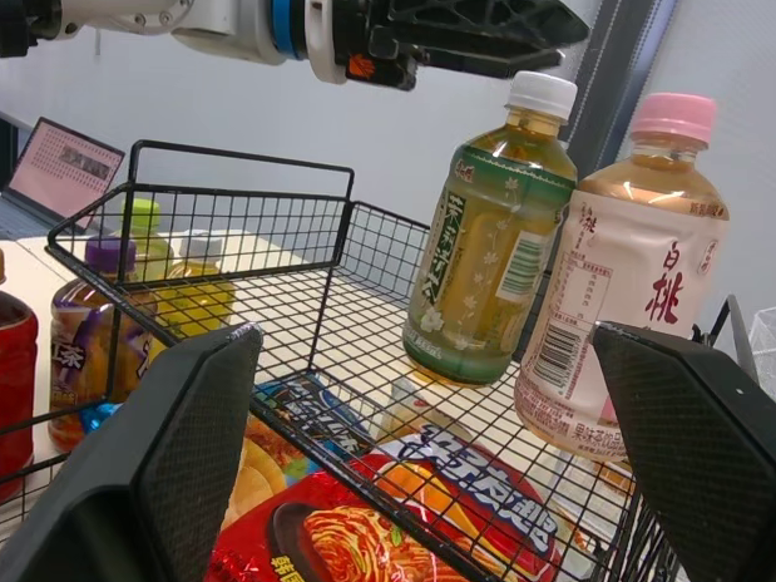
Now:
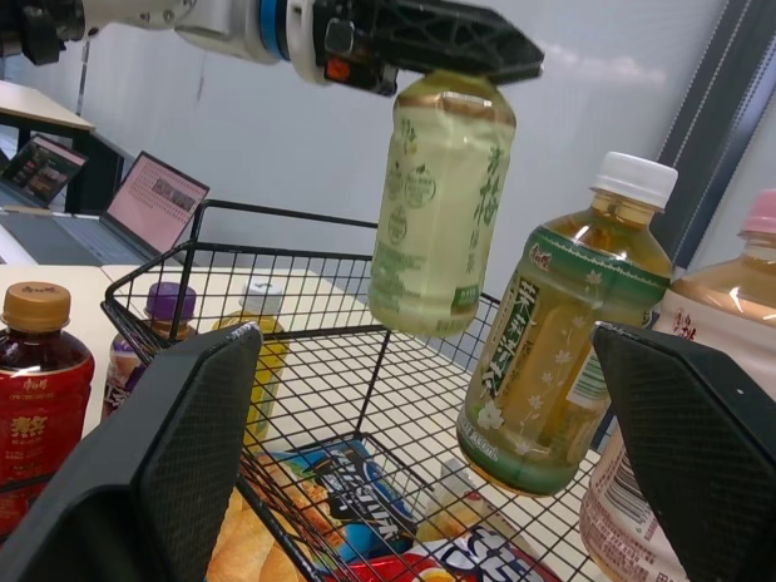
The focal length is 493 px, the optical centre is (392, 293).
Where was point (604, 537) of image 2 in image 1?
[534, 405]
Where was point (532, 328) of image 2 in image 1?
[462, 235]
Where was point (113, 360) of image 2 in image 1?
[56, 317]
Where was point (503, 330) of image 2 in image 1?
[437, 243]
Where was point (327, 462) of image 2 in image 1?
[285, 391]
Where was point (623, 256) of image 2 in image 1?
[536, 163]
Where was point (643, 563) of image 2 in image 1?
[565, 418]
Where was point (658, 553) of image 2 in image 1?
[576, 408]
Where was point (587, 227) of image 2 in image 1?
[505, 143]
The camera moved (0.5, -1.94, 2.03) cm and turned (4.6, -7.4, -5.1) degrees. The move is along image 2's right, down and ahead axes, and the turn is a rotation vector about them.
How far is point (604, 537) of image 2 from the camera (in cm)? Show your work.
Same point in image 1: (534, 405)
Lens distortion: small
With the camera's turn undone = (534, 405) rotated by (-4.6, 7.4, 5.1) degrees = (597, 470)
Parallax in y = 470 - 537 = -67 px
Pixels from centre = 470 - 293 = 177 px
Depth = (focal length * move down - pixels from centre * move ahead) / parallax = (493 * (-1.94) - 177 * 2.03) / (-67) = (-956.42 - 359.31) / (-67) = -1315.73 / (-67) = 19.6 cm
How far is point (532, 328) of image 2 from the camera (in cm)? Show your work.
Same point in image 1: (462, 235)
Lens distortion: small
With the camera's turn undone = (462, 235) rotated by (-4.6, 7.4, 5.1) degrees = (531, 283)
Parallax in y = 283 - 328 = -45 px
Pixels from centre = 283 - 293 = -10 px
Depth = (focal length * move down - pixels from centre * move ahead) / parallax = (493 * (-1.94) - (-10) * 2.03) / (-45) = (-956.42 - (-20.3)) / (-45) = -936.12 / (-45) = 20.8 cm
